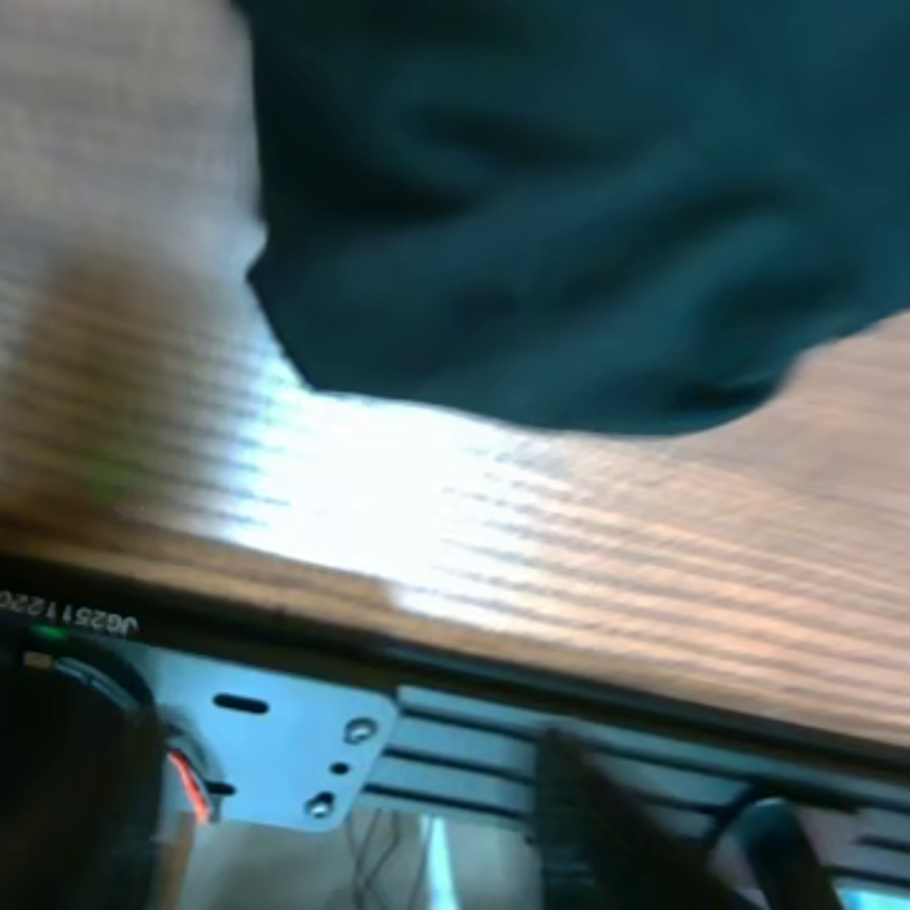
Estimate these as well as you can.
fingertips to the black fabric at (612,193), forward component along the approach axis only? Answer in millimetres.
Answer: Estimated 106 millimetres.
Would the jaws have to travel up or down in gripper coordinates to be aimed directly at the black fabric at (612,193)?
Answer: It's up in the gripper's frame.
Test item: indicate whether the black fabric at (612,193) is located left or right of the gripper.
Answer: Pretty sure it's right.
